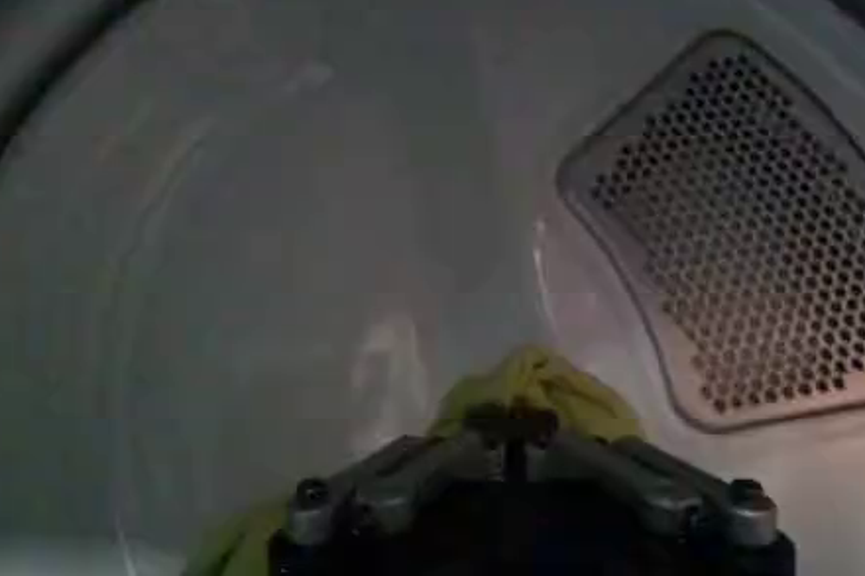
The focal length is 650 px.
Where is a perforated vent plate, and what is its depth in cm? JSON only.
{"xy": [755, 238], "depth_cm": 38.3}
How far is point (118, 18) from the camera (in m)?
0.38
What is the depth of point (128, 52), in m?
0.38
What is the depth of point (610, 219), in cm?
39.8
